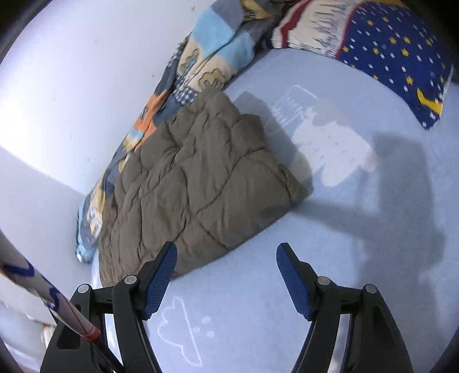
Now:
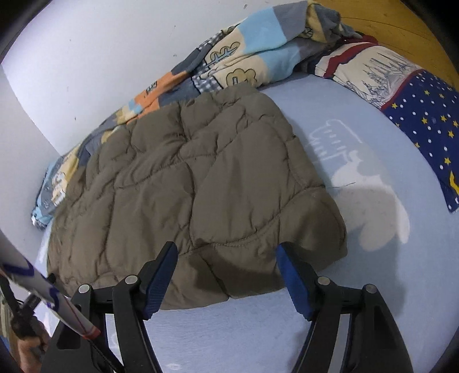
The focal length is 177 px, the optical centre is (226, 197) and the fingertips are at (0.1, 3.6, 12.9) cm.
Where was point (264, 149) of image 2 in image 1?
[218, 139]
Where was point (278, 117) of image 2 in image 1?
[227, 110]
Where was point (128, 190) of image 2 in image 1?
[147, 197]
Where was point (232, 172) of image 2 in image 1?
[202, 161]
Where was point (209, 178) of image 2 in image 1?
[192, 170]
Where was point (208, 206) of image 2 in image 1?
[194, 187]
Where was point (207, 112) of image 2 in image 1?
[186, 123]
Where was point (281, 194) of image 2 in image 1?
[227, 165]
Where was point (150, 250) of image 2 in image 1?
[169, 228]
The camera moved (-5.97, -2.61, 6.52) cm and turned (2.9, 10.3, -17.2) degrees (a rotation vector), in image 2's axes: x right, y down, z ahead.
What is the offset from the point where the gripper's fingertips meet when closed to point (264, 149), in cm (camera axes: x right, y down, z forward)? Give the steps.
In image 1: (218, 139)
Lens distortion: small
With the camera's turn undone = (218, 139) rotated by (-2.9, -10.3, 17.2) degrees = (203, 143)
Disparity in x = 203 - 264 = -61 px
Pixels from centre = 203 - 226 = -23 px
Depth = (focal length · move right - pixels from centre · move ahead) / disparity = (177 · (-5.97) - (-23) · 6.52) / (-61) = (-1056.69 - (-149.96)) / (-61) = -906.73 / (-61) = 14.9 cm
Right of the camera ≈ 3.3 cm
Down from the camera ≈ -4.2 cm
Offset = (right, down, depth) - fingertips = (3.3, -4.2, 14.9) - (0.1, 3.6, 12.9) = (3.2, -7.8, 2.0) cm
Between the fingers? no
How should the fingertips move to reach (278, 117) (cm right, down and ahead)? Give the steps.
In image 1: (227, 110)
Lens distortion: significant, but it mostly cancels in the depth
With the camera's turn undone = (227, 110) rotated by (-2.9, -10.3, 17.2) degrees = (220, 120)
Disparity in x = 220 - 278 = -58 px
Pixels from centre = 220 - 226 = -6 px
Depth = (focal length · move right - pixels from centre · move ahead) / disparity = (177 · (-5.97) - (-6) · 6.52) / (-58) = (-1056.69 - (-39.12)) / (-58) = -1017.57 / (-58) = 17.5 cm
Right of the camera ≈ 5.7 cm
Down from the camera ≈ -8.8 cm
Offset = (right, down, depth) - fingertips = (5.7, -8.8, 17.5) - (0.1, 3.6, 12.9) = (5.6, -12.4, 4.6) cm
Between the fingers? no
